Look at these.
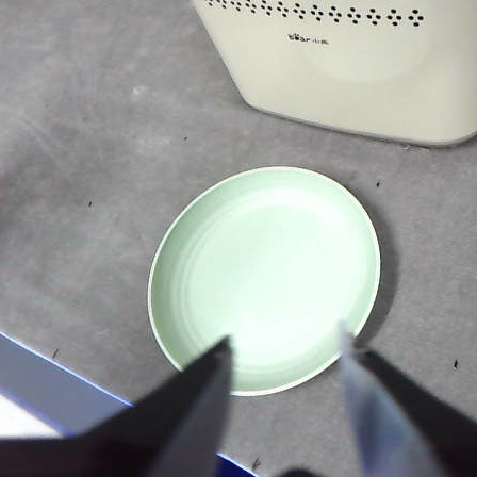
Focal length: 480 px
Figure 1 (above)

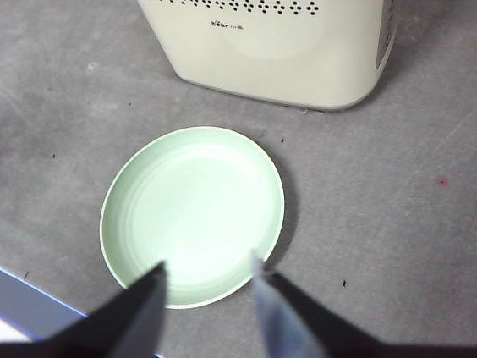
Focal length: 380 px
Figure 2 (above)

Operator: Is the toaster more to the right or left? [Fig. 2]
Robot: right
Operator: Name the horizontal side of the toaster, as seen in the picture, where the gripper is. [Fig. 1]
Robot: left
